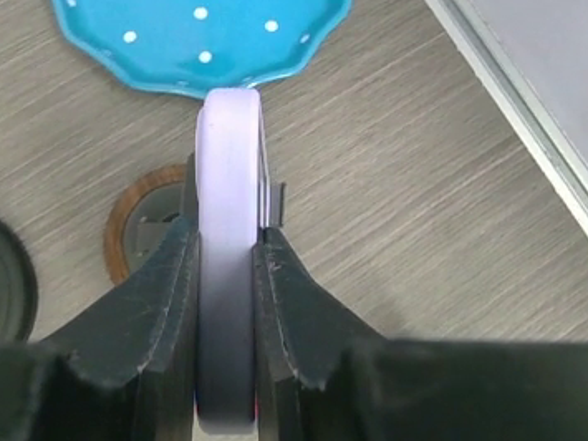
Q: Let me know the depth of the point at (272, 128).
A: Maybe 0.402 m.
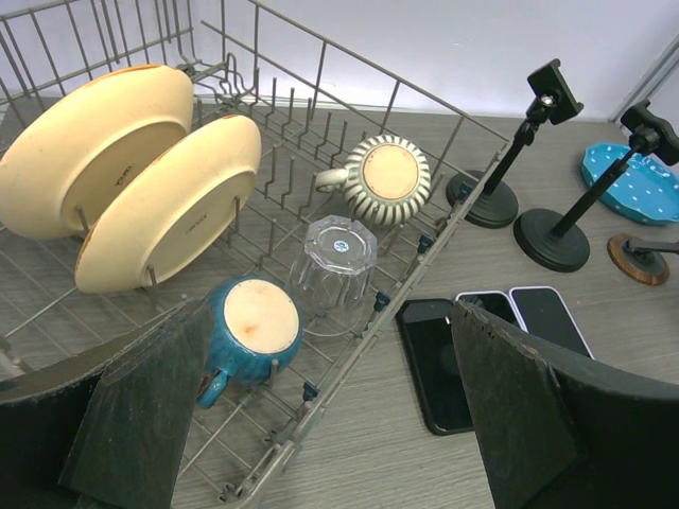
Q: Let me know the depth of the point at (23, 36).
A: Maybe 0.543 m.
